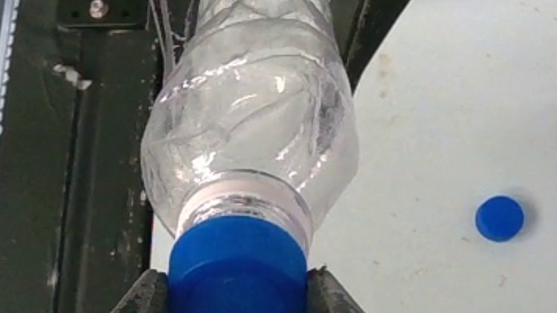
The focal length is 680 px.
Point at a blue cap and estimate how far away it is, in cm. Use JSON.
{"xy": [238, 259], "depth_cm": 13.1}
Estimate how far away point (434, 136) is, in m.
0.481
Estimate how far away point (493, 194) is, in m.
0.467
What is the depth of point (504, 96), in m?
0.483
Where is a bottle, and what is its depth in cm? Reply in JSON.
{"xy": [247, 152], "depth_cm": 16.6}
